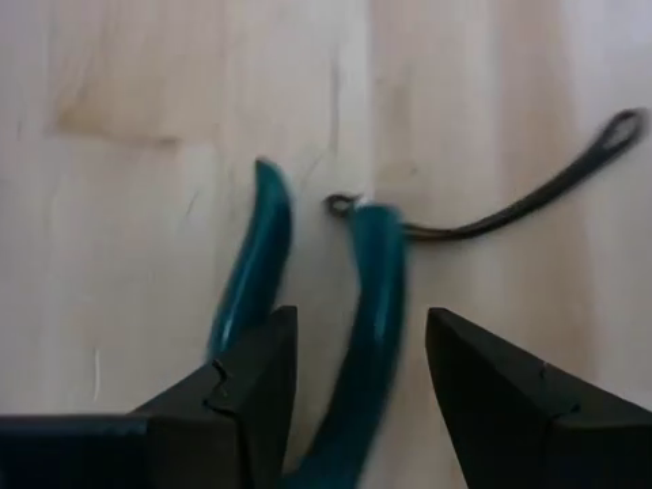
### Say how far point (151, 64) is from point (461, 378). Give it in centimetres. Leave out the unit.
11.4

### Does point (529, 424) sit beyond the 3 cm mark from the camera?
yes

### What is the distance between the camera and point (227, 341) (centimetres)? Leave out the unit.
11.1

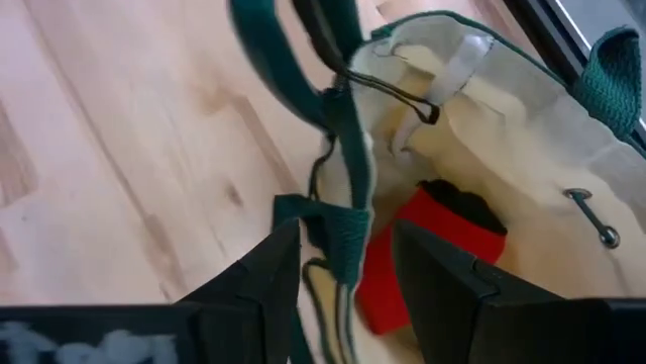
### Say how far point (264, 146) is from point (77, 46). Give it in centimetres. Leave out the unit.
18.0

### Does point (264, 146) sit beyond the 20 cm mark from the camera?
yes

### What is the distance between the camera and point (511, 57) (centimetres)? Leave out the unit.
12.6

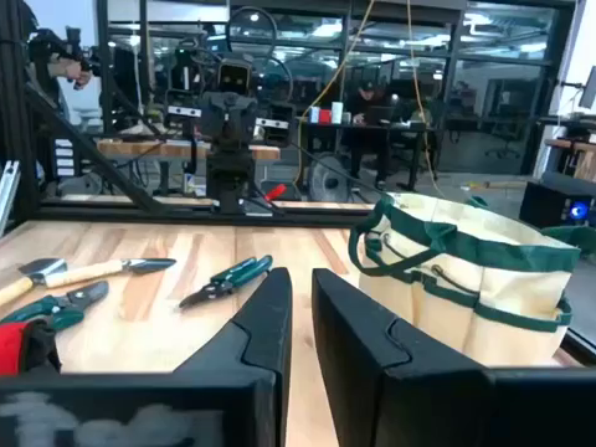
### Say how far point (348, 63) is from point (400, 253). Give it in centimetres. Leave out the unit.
471.7

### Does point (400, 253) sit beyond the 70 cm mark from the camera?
no

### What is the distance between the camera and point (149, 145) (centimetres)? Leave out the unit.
165.0

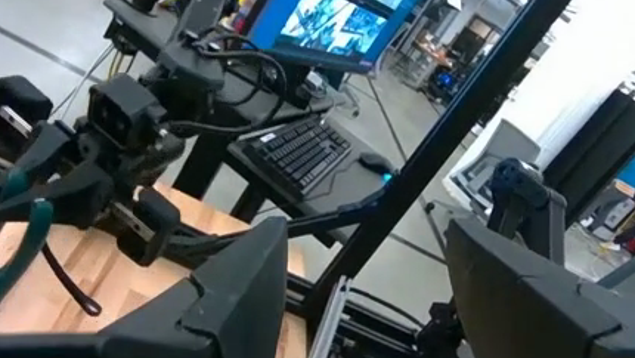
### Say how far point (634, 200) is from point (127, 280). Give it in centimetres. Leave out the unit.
468.8

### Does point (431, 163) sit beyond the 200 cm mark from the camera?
no

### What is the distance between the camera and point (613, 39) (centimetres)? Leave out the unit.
334.8

